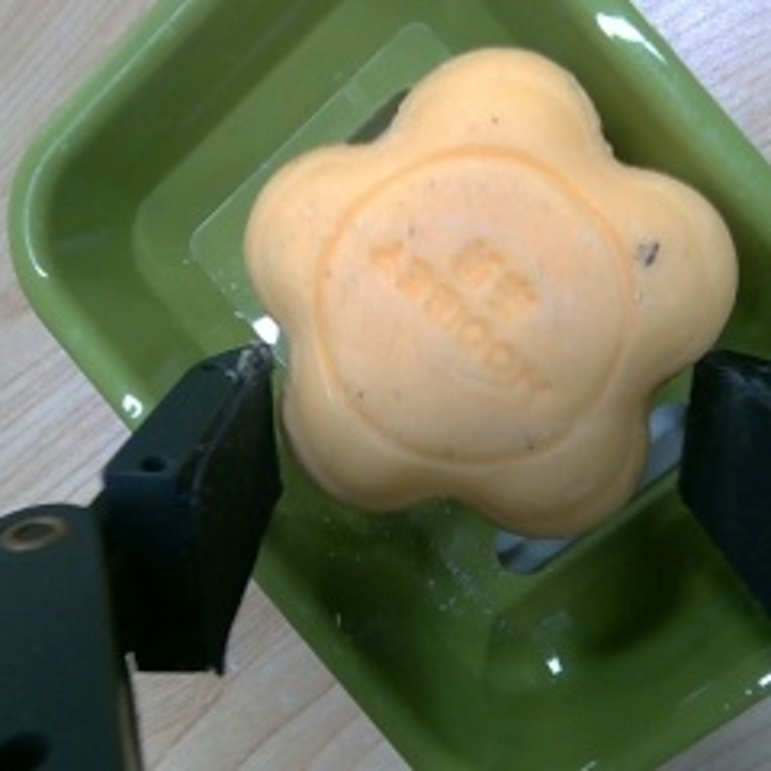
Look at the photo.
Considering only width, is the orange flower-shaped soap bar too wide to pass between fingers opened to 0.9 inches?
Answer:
Yes.
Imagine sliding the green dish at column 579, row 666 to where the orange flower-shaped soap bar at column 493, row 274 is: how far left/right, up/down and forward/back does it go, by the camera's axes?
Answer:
Left: 0.8 inches / up: 2.3 inches / back: 1.9 inches.
